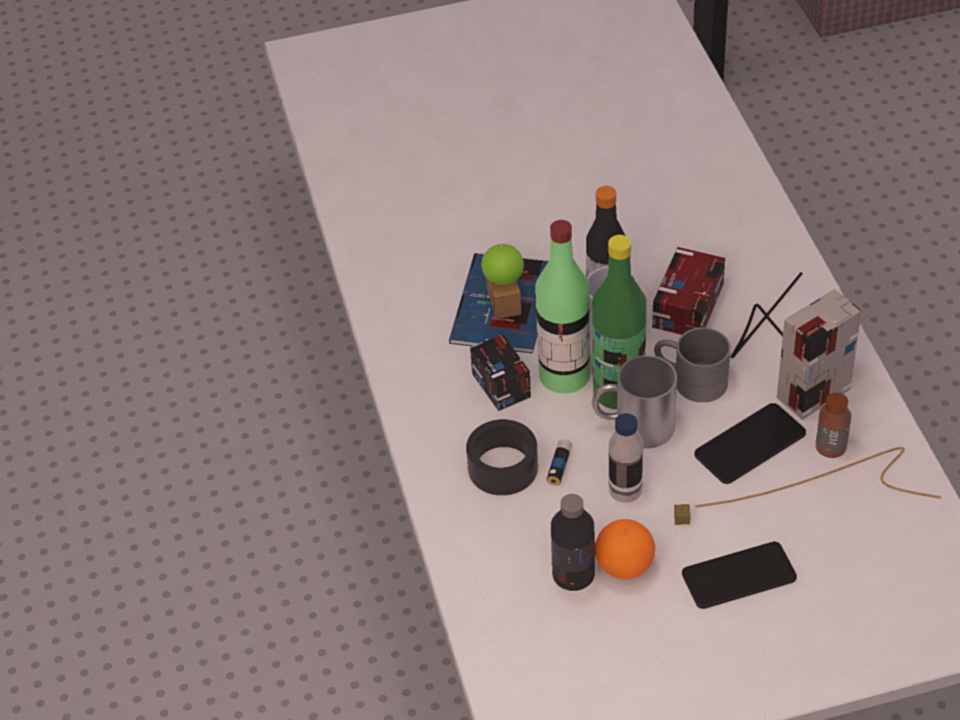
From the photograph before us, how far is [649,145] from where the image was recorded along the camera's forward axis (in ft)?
10.207

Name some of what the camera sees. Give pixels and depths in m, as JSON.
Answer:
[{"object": "box", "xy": [504, 299], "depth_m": 2.819}, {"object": "battery", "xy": [559, 462], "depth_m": 2.640}]

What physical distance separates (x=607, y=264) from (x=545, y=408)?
0.233 metres

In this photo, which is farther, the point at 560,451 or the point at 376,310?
the point at 376,310

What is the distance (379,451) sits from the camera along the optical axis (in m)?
3.478

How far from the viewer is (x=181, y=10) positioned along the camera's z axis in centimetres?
441.6

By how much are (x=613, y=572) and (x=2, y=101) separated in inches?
90.76

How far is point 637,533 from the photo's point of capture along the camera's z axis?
248.5 cm

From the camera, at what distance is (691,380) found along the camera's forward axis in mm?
2700

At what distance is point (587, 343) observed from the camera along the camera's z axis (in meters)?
2.703

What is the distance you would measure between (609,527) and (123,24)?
7.770 feet

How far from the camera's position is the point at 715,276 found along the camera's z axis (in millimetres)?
2817

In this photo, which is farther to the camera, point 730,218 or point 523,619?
point 730,218

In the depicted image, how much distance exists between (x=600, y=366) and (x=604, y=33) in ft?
2.856

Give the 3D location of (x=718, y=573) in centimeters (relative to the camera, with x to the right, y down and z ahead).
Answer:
(32.0, 28.6, 251.3)

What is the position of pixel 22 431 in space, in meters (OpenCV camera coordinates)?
(-0.867, 0.136, 3.555)

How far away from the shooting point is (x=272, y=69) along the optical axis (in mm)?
3304

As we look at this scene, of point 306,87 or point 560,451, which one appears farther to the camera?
point 306,87
